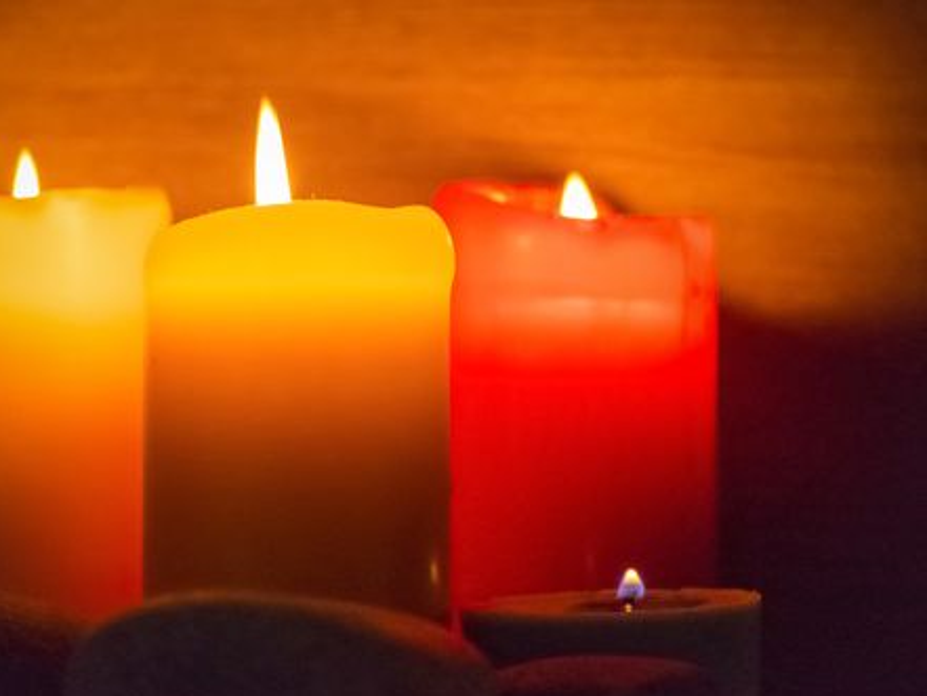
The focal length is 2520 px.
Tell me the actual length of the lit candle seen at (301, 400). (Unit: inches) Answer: 4.4 inches
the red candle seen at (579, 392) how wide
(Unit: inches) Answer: 2.6 inches
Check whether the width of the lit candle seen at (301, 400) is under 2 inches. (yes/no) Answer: No
